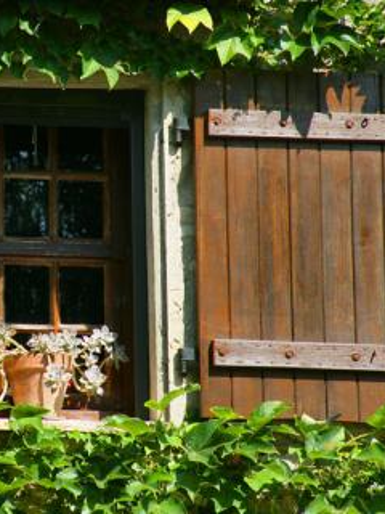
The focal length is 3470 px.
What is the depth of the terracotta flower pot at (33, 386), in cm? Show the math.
Edge pixels: (2, 382), (67, 382)
Physical size ≈ 23.5 cm
Apparent size = 67 − 2 = 65 px
Depth = focal length × physical size ÷ apparent size = 3470 × 23.5 ÷ 65 = 1254.5 cm
